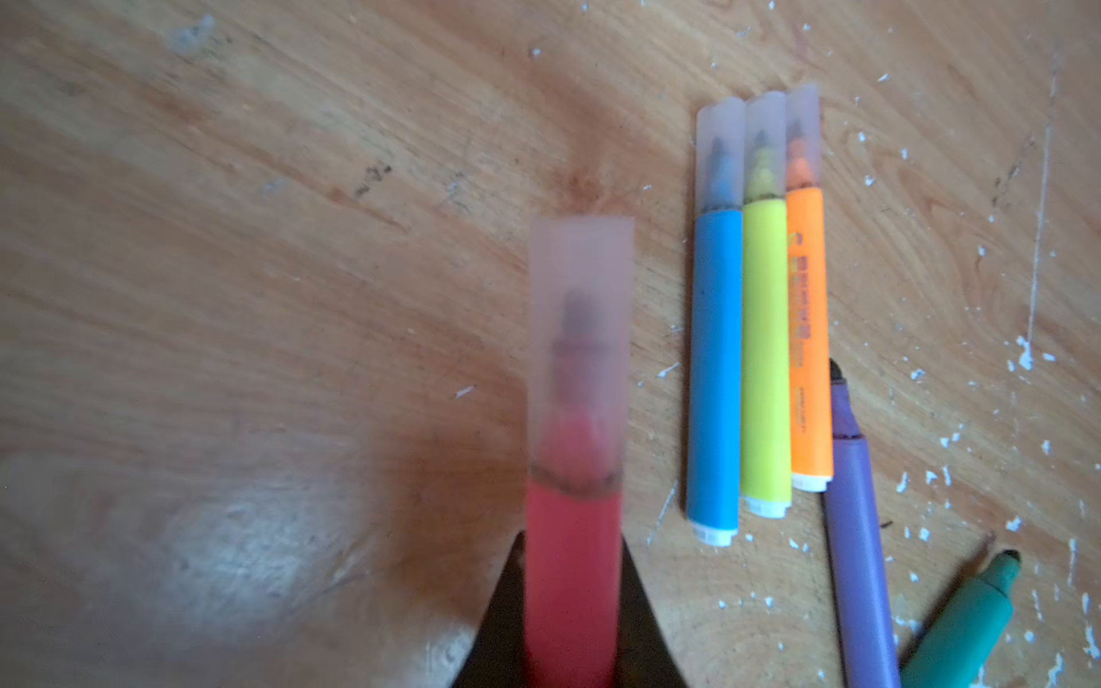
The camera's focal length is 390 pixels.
Tell me the width of the blue pen near (x=720, y=120) in the real world. Measure in millimeters.
16
Tell me how long the blue pen near (x=720, y=120) is, end to end. Measure in millimeters.
137
Give me the depth of the green pen near (x=961, y=638). Measure in millimeters.
155
